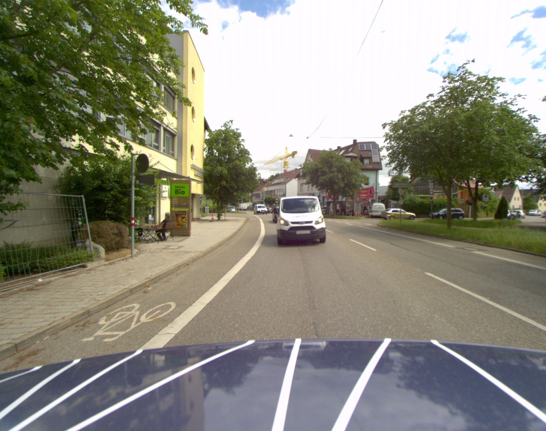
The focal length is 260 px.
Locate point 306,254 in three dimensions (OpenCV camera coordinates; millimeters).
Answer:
(1202, 1320, 9054)

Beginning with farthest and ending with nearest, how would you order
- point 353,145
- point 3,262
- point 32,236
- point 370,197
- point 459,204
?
point 353,145, point 370,197, point 459,204, point 32,236, point 3,262

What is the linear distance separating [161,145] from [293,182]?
162 ft

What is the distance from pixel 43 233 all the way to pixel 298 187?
6024 cm

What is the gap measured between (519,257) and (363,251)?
16.9 feet

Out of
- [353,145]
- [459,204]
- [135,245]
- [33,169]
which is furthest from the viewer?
[353,145]

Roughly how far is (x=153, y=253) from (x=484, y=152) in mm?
16655

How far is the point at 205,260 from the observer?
9201 mm

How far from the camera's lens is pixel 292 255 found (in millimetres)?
8989

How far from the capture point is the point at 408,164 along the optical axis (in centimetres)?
1509

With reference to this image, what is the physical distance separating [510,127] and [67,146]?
1777cm

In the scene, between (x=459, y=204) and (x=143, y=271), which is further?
(x=459, y=204)

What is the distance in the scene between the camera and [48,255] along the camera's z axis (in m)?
7.72

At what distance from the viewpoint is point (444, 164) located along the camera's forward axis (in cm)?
1236

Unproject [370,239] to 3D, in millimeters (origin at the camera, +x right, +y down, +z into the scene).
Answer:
(4808, 1144, 12479)

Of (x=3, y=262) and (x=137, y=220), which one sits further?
(x=137, y=220)

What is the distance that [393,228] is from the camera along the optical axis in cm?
1767

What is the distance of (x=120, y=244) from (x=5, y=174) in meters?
5.08

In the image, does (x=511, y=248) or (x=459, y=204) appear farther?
(x=459, y=204)

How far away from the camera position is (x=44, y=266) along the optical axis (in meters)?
7.34

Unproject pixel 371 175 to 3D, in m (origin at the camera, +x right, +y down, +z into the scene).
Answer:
(15.87, -6.29, 40.36)

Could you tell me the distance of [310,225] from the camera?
10380mm

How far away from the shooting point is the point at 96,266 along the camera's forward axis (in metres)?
7.82
